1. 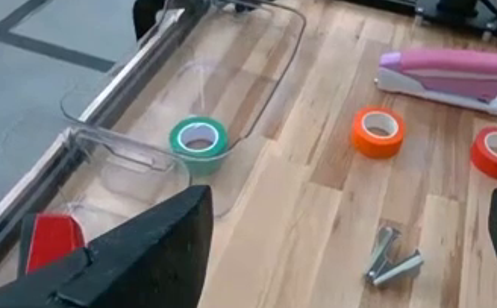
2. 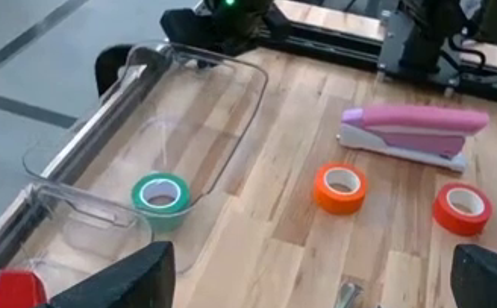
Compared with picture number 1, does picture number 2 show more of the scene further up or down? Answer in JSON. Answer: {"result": "up"}
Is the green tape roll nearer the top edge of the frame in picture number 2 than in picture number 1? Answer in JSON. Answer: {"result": "no"}
